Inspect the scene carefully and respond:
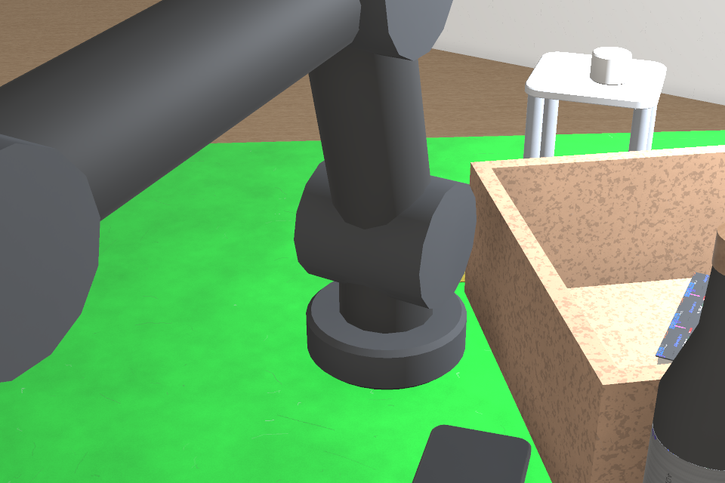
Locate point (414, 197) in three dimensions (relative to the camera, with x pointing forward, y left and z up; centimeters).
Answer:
(71.4, -3.5, 3.0)

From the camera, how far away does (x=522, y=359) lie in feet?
2.38

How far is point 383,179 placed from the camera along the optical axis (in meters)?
0.69

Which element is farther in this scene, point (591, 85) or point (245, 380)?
point (591, 85)

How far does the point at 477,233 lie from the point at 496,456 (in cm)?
20.2

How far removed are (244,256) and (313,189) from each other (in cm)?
21.5

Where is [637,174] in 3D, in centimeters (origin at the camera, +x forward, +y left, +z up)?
(84.2, -22.2, 5.4)

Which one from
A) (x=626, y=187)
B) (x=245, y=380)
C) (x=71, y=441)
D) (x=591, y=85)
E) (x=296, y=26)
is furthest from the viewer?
(x=591, y=85)

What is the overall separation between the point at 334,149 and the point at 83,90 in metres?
0.26

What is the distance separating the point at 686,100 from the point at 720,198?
2526 mm

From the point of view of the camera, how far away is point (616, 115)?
10.321 ft

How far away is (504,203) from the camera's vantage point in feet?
2.51

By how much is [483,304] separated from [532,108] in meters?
0.24

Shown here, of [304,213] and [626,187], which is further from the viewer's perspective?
[626,187]

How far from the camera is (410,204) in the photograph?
2.342 ft

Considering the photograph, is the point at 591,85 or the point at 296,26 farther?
the point at 591,85

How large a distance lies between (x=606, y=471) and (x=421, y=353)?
0.616ft

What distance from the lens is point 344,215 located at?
2.379 ft

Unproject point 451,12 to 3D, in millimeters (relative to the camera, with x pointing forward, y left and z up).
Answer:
(3622, -308, 795)

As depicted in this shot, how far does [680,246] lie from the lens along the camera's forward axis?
2.892ft

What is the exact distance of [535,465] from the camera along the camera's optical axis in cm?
69.1

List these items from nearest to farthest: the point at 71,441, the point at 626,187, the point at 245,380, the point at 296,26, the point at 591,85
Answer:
the point at 296,26 → the point at 71,441 → the point at 245,380 → the point at 626,187 → the point at 591,85

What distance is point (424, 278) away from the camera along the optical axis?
718 mm
